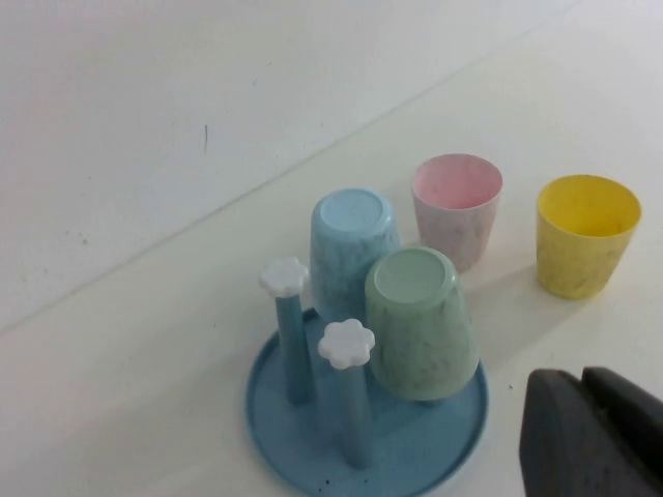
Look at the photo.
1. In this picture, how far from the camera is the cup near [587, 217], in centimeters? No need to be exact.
54 cm
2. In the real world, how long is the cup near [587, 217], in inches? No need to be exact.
4 in
